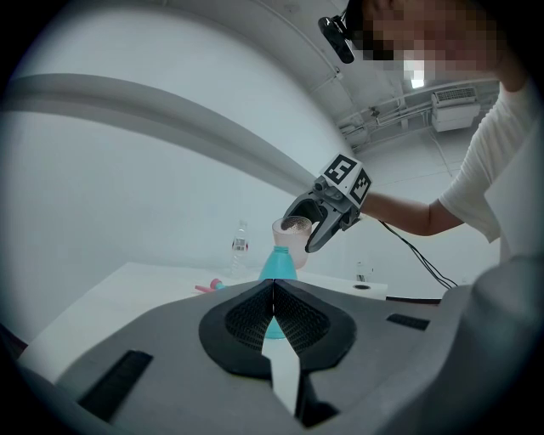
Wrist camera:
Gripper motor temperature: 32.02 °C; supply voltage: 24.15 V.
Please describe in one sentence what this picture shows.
A person in a short-sleeved top uses a gripper bearing black-and-white markers to hold a translucent pinkish cup near a teal bottle-shaped object at a white table, as seen from above another gripper's jaws.
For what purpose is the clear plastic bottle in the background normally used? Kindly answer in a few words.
Holding drinking water.
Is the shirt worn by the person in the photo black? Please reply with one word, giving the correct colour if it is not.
White.
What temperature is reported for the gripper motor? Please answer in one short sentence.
The gripper motor temperature is 32.02 °C.
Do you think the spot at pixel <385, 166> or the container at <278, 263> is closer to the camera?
The nearer one is the container at <278, 263>.
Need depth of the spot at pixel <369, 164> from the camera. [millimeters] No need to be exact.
The depth is 2167 millimetres.
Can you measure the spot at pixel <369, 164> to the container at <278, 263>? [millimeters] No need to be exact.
They're about 3026 millimetres apart.
